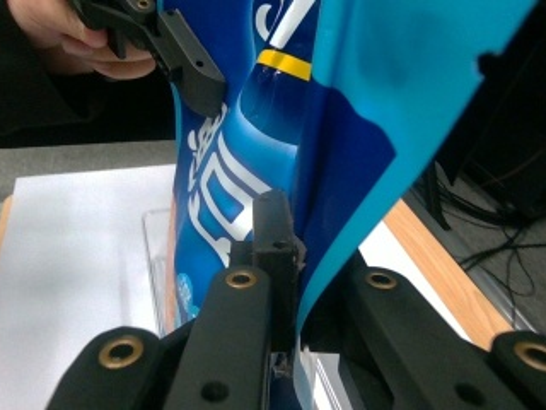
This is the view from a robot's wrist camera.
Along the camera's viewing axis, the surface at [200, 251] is one hundred fifty-one millimetres out.
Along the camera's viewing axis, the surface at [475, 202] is one thousand six hundred sixteen millimetres out.
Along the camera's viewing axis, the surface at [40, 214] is four hundred seventy-four millimetres out.
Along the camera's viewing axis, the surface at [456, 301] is four hundred eighty-two millimetres out.
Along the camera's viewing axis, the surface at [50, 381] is three hundred twenty-nine millimetres out.
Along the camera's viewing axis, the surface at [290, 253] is seventy-six millimetres out.
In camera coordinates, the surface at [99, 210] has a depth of four hundred ninety-three millimetres.
